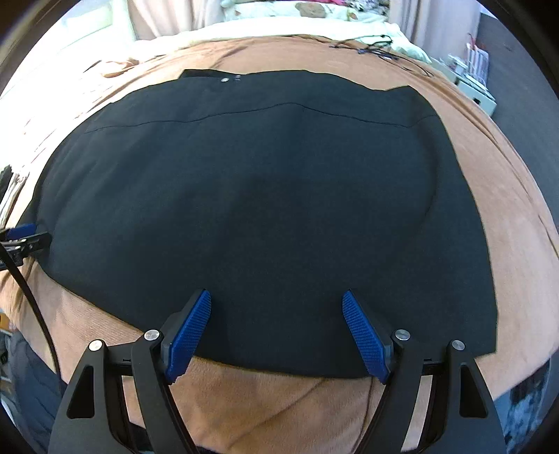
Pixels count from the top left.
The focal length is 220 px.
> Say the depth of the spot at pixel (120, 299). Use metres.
From the lens, the spot at pixel (120, 299) is about 0.133 metres away.
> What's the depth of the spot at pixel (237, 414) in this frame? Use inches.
The spot at pixel (237, 414) is at a depth of 3.9 inches.
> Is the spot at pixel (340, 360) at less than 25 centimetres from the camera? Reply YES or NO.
YES
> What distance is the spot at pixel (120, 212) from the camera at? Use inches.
Relative to the camera, the spot at pixel (120, 212) sits at a depth of 6.3 inches.
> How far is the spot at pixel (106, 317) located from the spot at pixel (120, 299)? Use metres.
The 3D distance between the spot at pixel (106, 317) and the spot at pixel (120, 299) comes to 0.022 metres.
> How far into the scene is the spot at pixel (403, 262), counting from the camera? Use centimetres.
The range from the camera to the spot at pixel (403, 262) is 13.1 centimetres.
